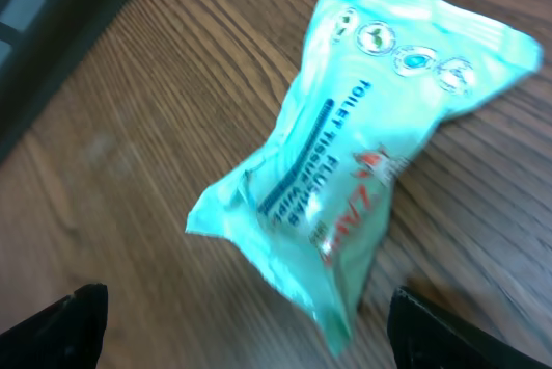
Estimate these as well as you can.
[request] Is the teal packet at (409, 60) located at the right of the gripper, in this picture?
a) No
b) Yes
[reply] b
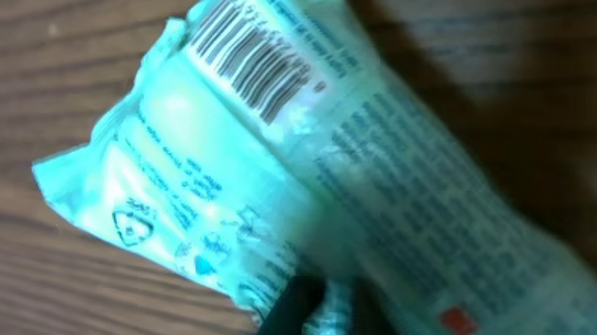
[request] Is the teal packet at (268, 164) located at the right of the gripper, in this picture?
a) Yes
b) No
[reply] b
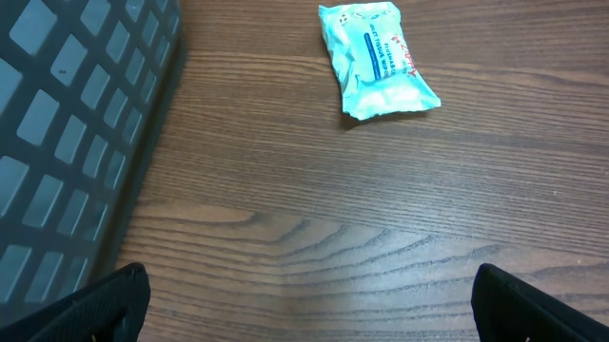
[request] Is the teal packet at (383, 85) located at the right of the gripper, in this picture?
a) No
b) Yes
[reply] b
